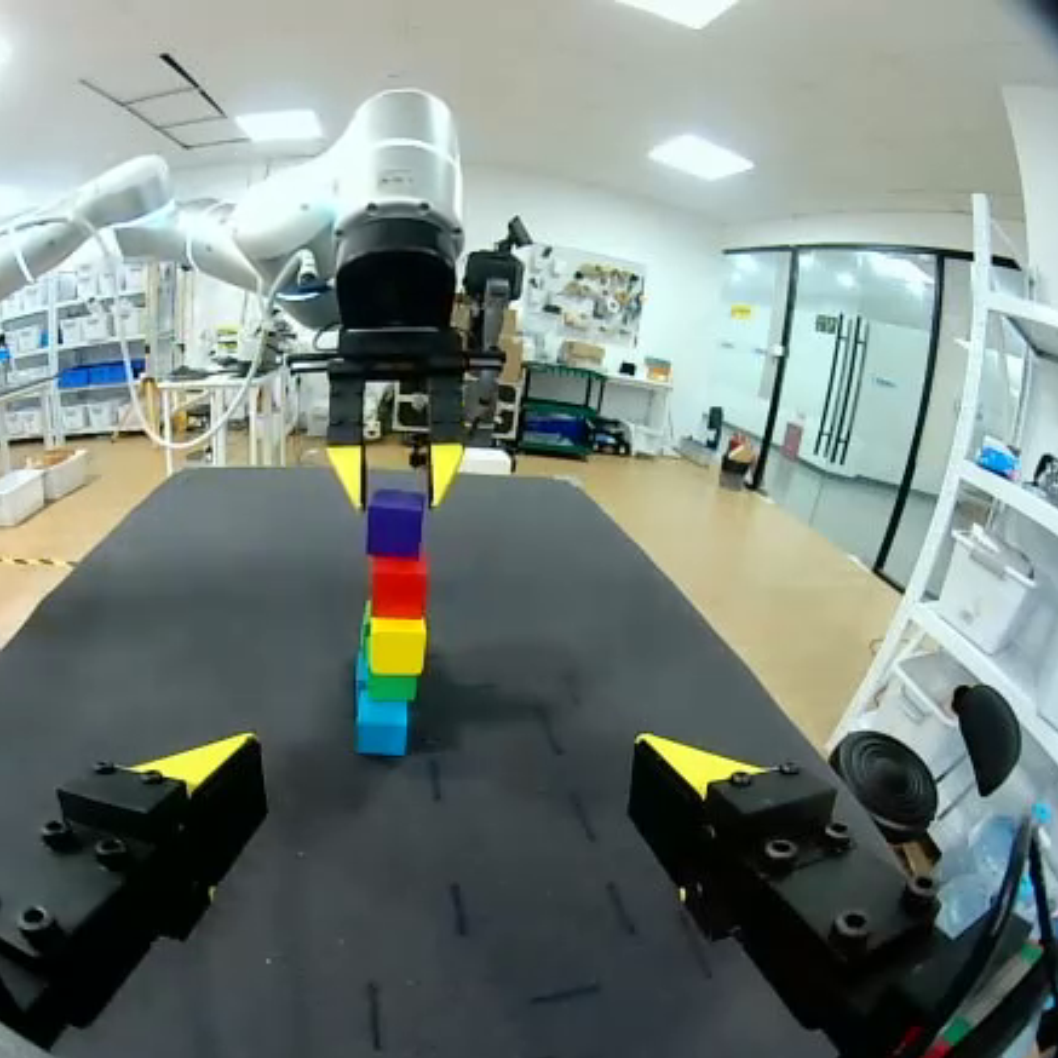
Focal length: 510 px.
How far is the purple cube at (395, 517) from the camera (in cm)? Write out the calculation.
Physical span ≈ 3.6 cm
Edges: (392, 554), (398, 489)
Span in the image = sqrt((398 - 392)^2 + (554 - 489)^2) = 65 px
Depth = focal length * physical span / span in the image = 510 * 3.6 / 65 = 28.2 cm
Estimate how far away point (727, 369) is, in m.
4.31
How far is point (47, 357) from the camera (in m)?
3.20
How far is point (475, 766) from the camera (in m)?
0.30
